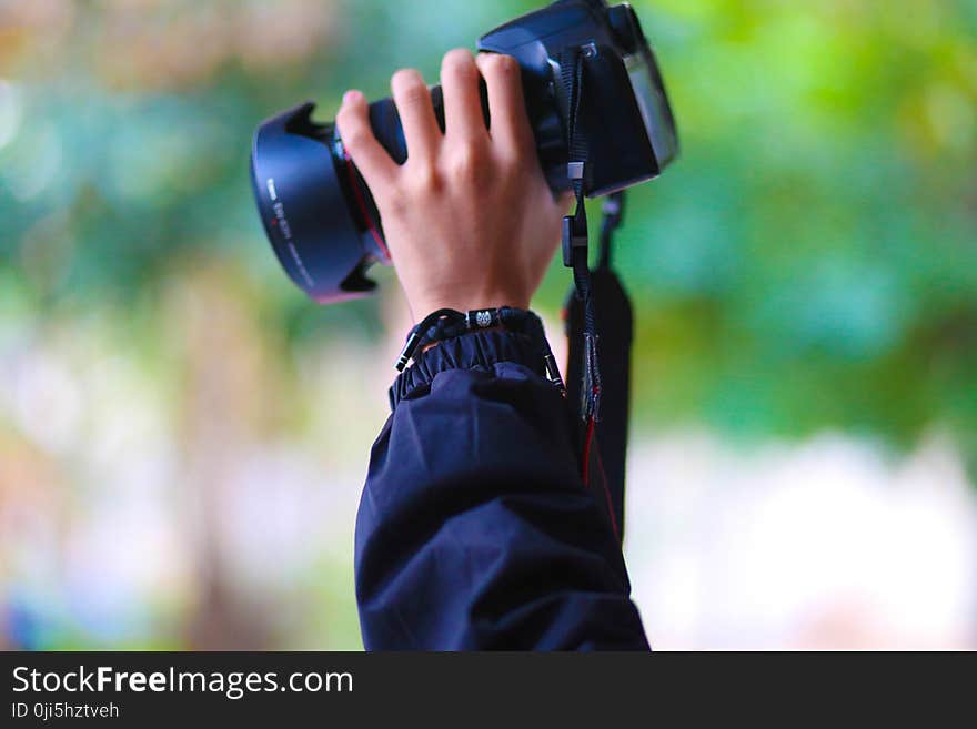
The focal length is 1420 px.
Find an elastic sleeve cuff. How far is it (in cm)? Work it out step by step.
Pixel: (467, 358)
Edges: (391, 386), (537, 342)
Size in pixels = √((537 − 391)² + (386 − 342)²) = 152 px
Actual size ≈ 7.2 cm
Distance from the camera = focal length × actual size / size in pixels = 1420 × 7.2 / 152 = 67.3 cm
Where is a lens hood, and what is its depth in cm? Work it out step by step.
Pixel: (309, 205)
Edges: (278, 114), (340, 299)
Size in pixels = √((340 − 278)² + (299 − 114)²) = 195 px
Actual size ≈ 11.0 cm
Distance from the camera = focal length × actual size / size in pixels = 1420 × 11.0 / 195 = 80.1 cm
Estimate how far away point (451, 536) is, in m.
0.589
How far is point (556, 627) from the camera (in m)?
0.568
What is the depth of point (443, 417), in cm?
61.7
